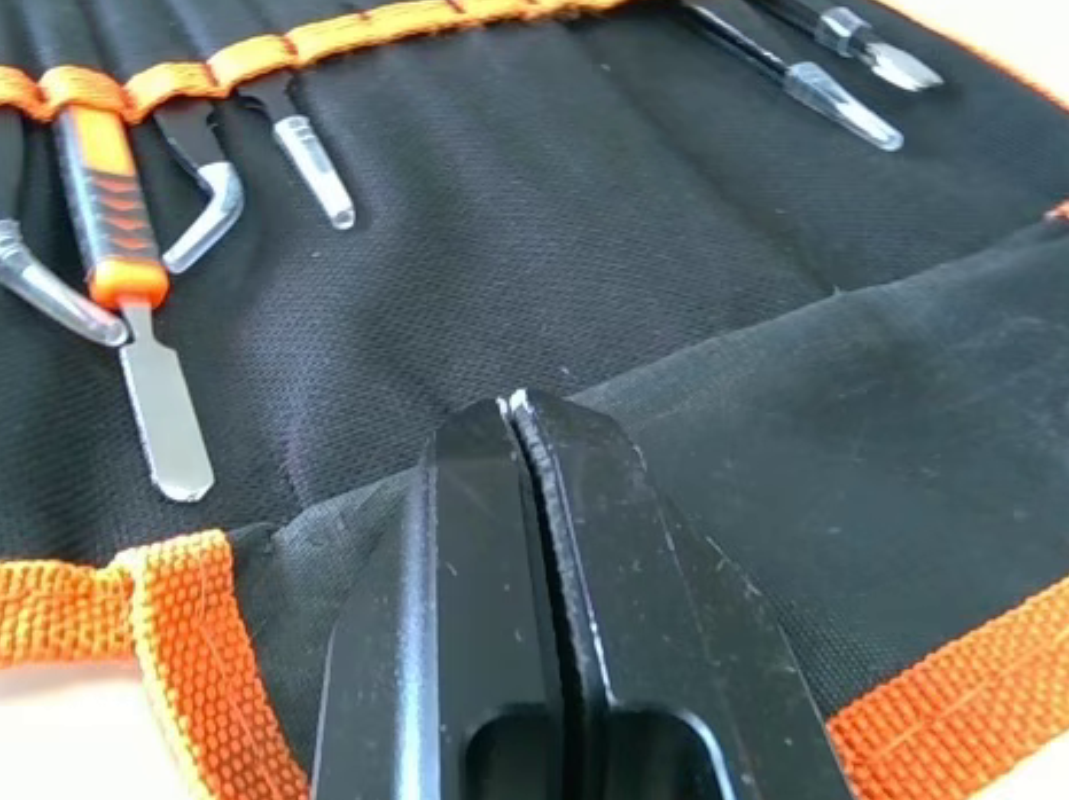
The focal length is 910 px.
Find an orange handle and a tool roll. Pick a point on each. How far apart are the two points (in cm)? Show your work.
Orange handle: at (97, 168), depth ≈ 13.3 cm
Tool roll: at (872, 361), depth ≈ 11.4 cm
Difference in the image plane ≈ 10.9 cm
Depth difference = 13.3 - 11.4 = 1.9 cm
Distance = √(difference in the image plane² + depth difference²) = √(10.9² + 1.9²) = 11.1 cm
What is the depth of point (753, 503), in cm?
10.1
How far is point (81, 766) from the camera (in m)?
0.080
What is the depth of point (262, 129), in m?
0.149
